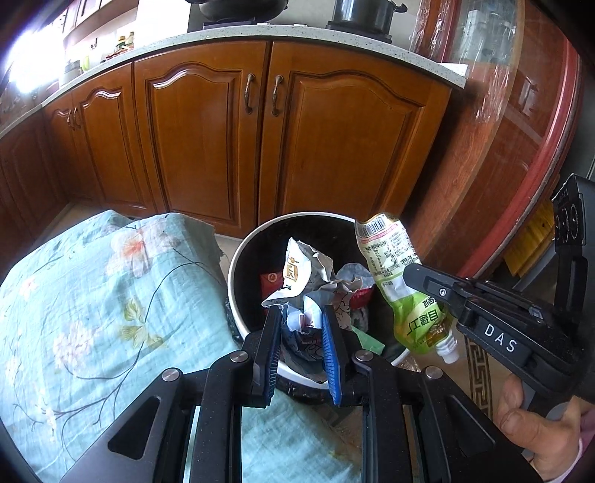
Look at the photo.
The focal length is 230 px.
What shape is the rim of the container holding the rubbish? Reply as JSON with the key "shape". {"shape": "round"}
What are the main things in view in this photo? In view are wooden cabinets, a countertop with cookware on it, a bin holding rubbish, a floral cloth, a green and white pouch, black gripper parts and part of a person's hand.
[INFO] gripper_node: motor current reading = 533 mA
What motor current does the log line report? The log line reports a motor current of 533 mA.
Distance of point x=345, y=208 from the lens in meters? ~0.695 m
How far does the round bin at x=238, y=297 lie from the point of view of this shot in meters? ~0.198 m
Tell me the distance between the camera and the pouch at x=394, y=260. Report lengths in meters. ~0.169 m
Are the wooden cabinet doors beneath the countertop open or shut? Shut
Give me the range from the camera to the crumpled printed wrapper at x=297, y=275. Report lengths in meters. ~0.126 m
